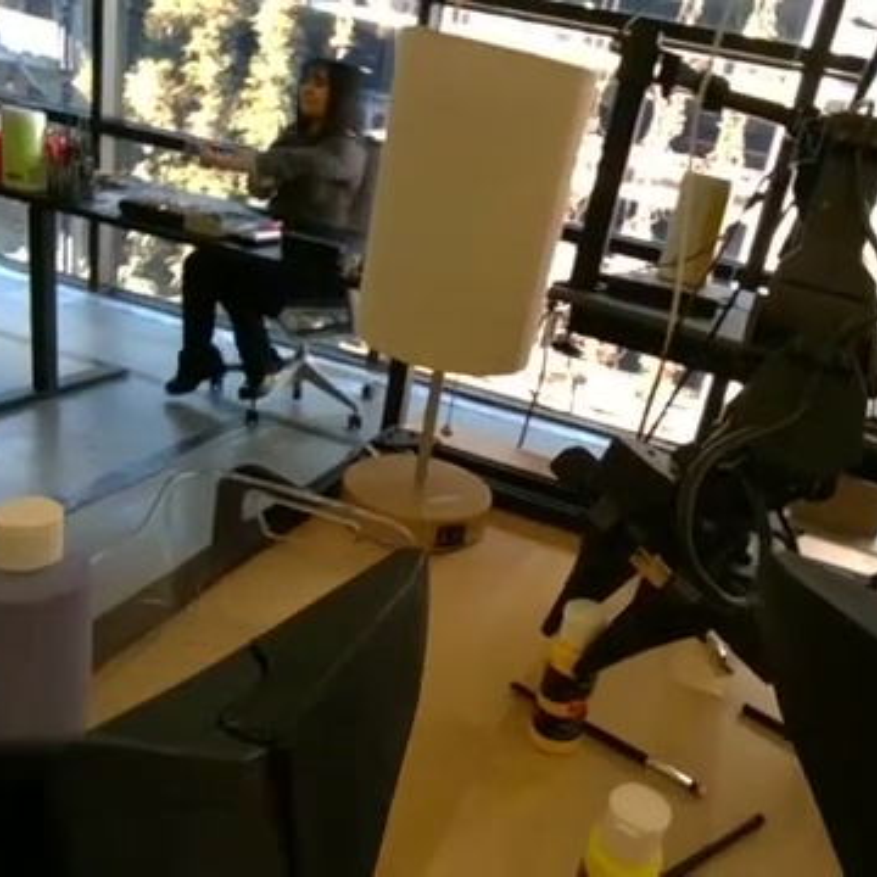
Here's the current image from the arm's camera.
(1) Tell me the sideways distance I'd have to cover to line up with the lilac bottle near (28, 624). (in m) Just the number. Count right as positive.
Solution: -0.211
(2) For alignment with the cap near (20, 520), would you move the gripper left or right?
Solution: left
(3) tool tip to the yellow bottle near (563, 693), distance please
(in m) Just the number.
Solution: 0.396
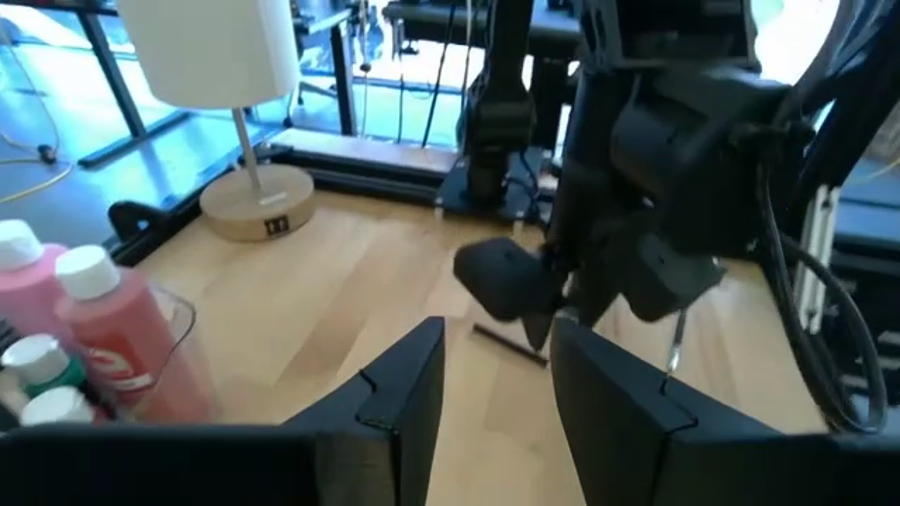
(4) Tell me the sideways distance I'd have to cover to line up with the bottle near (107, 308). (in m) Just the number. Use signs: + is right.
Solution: -0.225
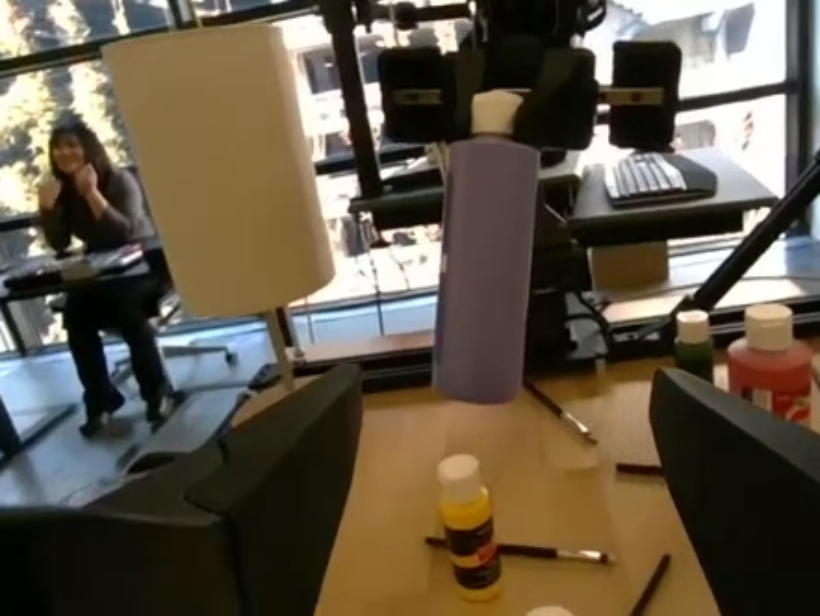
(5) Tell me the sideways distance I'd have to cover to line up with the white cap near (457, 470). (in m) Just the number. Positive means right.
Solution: -0.006
